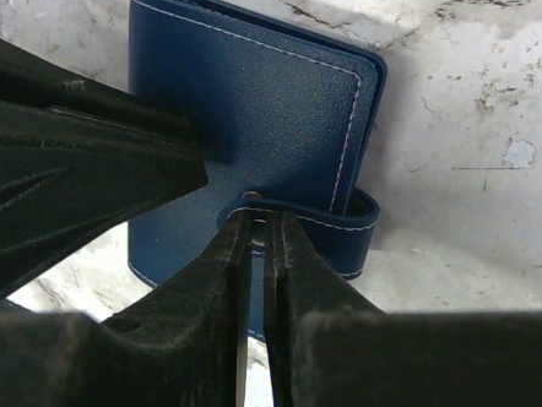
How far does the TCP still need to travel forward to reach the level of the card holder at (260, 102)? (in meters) around 0.021m
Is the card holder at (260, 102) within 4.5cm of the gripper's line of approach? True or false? true
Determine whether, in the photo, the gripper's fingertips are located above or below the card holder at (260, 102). below
